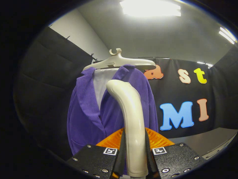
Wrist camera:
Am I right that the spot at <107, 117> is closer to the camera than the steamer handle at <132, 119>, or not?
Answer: nope
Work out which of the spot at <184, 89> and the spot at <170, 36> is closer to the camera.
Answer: spot at <184, 89>
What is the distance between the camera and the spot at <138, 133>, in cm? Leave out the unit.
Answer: 9.7
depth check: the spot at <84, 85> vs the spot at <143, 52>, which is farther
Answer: spot at <143, 52>
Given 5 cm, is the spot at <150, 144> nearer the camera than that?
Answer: nope
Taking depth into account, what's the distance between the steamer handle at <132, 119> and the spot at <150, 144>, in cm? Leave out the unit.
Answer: 5.0
